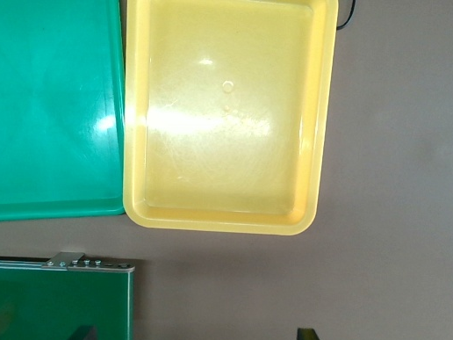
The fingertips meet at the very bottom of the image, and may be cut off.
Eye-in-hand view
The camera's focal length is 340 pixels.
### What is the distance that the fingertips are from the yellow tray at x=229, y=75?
38.7 centimetres

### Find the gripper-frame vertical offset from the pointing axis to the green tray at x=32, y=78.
20.4 centimetres up

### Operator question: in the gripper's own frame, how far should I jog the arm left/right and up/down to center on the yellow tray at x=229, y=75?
2.3 centimetres right; 21.1 centimetres up

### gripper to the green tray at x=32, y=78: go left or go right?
Left

